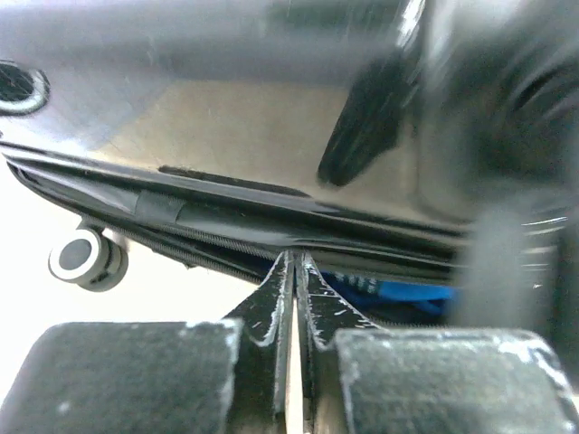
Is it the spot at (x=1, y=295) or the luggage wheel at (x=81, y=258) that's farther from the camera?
spot at (x=1, y=295)
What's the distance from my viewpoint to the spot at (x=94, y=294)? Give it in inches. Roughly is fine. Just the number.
14
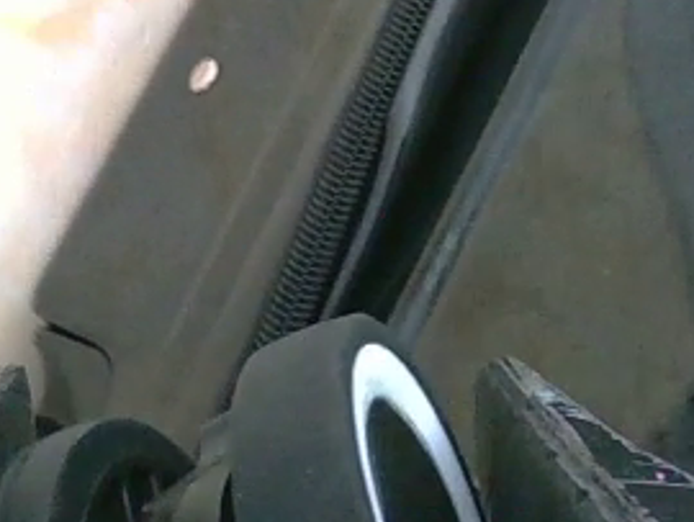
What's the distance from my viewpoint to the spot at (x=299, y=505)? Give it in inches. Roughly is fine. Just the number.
4
